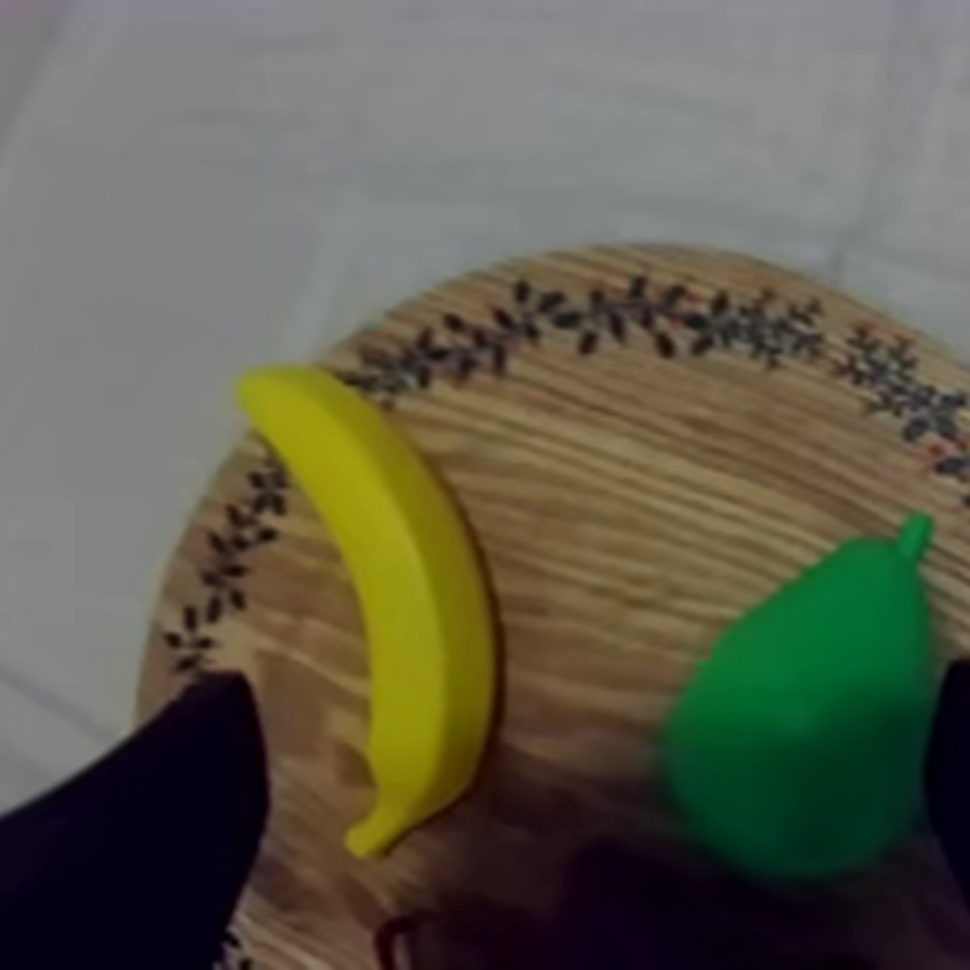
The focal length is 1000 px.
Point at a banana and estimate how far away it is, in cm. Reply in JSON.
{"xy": [385, 509], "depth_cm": 27.9}
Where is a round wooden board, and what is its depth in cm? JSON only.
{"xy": [682, 419], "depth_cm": 30.1}
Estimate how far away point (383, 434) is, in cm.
29.6
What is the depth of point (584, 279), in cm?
31.5
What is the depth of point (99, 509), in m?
0.374
